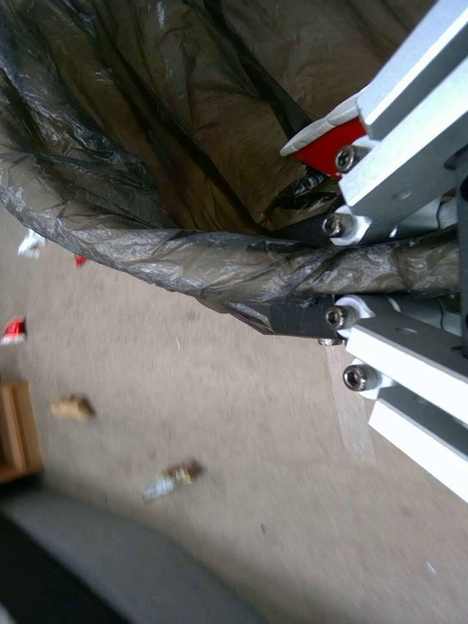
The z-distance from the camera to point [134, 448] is 879 mm.
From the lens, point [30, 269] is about 1230 mm away.
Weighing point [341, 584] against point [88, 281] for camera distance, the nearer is point [341, 584].
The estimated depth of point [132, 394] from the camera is 877 mm.
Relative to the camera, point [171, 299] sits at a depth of 772 mm.
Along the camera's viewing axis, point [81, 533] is 837 mm out.
